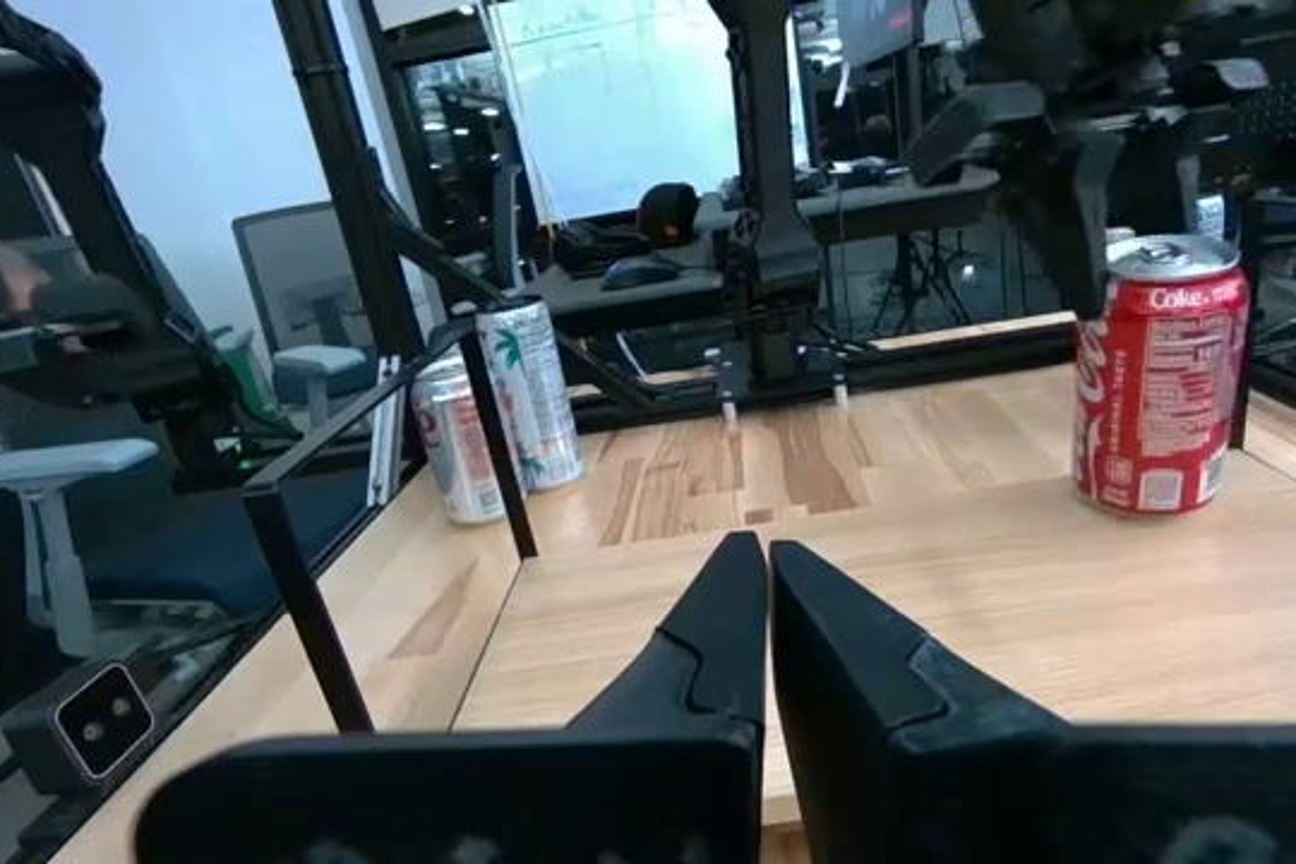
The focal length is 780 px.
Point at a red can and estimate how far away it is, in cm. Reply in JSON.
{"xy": [1160, 349], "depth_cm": 35.4}
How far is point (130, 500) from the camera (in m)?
1.434
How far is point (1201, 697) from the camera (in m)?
0.262
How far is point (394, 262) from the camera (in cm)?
71.3
